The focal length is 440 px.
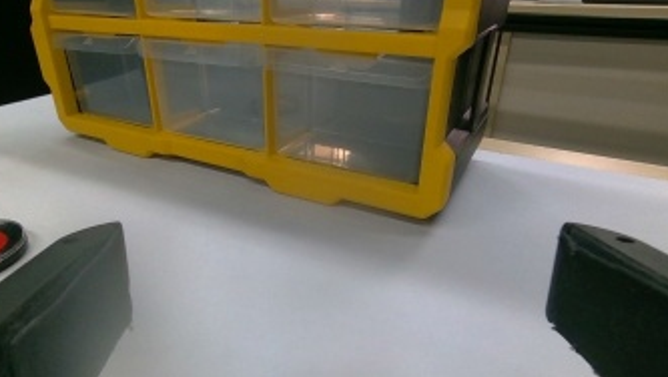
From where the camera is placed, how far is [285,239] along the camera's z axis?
0.278 meters

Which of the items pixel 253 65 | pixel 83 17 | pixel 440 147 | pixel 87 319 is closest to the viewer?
pixel 87 319

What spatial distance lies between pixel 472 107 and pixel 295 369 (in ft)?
0.786

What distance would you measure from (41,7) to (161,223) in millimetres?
260

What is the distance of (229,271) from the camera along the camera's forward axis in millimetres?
244

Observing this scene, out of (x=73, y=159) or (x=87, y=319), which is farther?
(x=73, y=159)

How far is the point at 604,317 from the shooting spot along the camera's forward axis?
0.255 feet

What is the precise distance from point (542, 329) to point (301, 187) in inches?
7.07

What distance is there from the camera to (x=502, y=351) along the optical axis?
19.9 cm

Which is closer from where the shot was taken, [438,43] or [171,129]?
[438,43]

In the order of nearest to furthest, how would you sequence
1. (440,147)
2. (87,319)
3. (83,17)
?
(87,319) → (440,147) → (83,17)

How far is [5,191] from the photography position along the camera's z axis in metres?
0.322

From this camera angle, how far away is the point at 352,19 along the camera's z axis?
0.272 meters

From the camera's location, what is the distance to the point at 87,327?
0.229 ft

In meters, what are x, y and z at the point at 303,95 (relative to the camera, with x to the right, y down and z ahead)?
(-0.022, -0.066, 0.312)

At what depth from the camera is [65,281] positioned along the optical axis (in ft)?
0.214

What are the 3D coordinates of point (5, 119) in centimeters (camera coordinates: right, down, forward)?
(-39.0, -8.3, 48.7)

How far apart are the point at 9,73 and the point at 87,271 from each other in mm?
985

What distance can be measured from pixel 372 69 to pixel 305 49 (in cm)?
4.9

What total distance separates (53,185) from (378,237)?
263 millimetres

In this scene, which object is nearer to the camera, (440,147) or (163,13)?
(440,147)

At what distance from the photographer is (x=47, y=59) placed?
1.324ft

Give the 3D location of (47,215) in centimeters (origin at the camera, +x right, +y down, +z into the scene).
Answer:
(-20.3, 1.9, 29.1)
